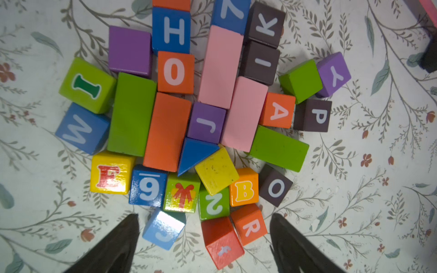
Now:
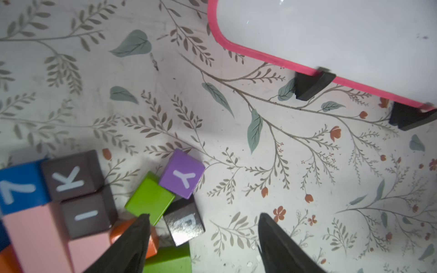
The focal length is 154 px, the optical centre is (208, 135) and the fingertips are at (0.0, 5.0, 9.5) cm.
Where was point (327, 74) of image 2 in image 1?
out of view
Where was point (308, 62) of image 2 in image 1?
out of view
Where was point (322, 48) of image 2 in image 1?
out of view
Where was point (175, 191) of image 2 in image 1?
[325, 84]
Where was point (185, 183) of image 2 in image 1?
[334, 82]
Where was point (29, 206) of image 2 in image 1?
[232, 29]
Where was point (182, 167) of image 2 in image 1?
[337, 67]
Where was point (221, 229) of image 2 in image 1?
[324, 146]
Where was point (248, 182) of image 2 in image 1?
[358, 118]
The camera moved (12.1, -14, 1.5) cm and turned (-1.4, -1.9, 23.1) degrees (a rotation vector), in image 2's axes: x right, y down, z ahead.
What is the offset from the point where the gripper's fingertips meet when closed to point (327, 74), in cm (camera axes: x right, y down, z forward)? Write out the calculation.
In image 1: out of view, so can't triangulate
Estimated depth ≈ 13.2 cm
Right of the camera ≈ 10.4 cm
Down from the camera ≈ -4.9 cm
Offset = (right, down, depth) − fingertips = (10.4, -4.9, 13.2) − (0.0, 5.0, 9.5) = (10.4, -9.9, 3.7) cm
Between the fingers? no
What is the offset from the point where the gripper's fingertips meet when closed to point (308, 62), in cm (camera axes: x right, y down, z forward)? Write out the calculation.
In image 1: out of view, so can't triangulate
Estimated depth ≈ 13.1 cm
Right of the camera ≈ 8.6 cm
Down from the camera ≈ -5.8 cm
Offset = (right, down, depth) − fingertips = (8.6, -5.8, 13.1) − (0.0, 5.0, 9.5) = (8.6, -10.8, 3.6) cm
Between the fingers? no
